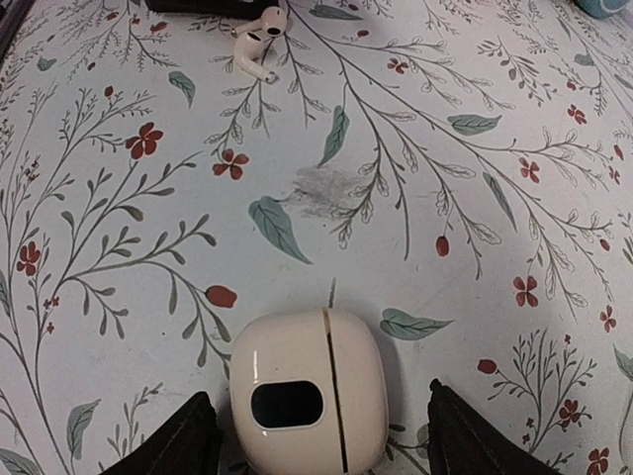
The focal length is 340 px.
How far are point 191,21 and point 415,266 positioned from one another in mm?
193

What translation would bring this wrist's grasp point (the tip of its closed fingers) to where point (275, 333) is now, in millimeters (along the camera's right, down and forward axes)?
(-14, -24, 2)

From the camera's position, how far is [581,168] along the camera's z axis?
0.478 feet

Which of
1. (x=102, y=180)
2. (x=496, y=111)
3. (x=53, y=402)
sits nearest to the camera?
(x=53, y=402)

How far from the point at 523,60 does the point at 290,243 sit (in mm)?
199

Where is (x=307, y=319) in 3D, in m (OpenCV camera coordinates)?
(-0.003, 0.025, 0.098)

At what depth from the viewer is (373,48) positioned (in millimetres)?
166

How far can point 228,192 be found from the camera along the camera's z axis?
0.422 ft

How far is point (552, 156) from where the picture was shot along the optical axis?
0.146 metres

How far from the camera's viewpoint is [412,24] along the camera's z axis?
0.180 metres

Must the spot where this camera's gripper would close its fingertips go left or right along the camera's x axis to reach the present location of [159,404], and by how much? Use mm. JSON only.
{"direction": "left", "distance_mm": 56}

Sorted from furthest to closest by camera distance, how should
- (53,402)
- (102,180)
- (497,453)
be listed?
(102,180), (53,402), (497,453)

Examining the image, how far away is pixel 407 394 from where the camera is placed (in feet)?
0.341

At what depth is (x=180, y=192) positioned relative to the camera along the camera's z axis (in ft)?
0.419

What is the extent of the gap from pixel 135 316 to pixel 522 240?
158mm

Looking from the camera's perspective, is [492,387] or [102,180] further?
[102,180]

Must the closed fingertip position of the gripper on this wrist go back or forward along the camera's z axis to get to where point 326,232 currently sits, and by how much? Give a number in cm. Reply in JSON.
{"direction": "forward", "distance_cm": 3.1}

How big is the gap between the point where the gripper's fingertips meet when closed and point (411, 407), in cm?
3.3

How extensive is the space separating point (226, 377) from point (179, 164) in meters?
0.087

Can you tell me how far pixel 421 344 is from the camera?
11.0cm

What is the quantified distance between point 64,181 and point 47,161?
2.2 centimetres

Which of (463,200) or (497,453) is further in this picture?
(463,200)

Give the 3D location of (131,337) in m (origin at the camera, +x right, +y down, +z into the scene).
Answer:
(-0.067, 0.037, 0.106)

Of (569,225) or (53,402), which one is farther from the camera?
(569,225)

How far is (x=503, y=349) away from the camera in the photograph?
0.110 metres

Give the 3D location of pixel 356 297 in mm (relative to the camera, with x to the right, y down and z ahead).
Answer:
(14, 22, 116)

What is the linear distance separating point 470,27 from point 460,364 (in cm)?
21.2
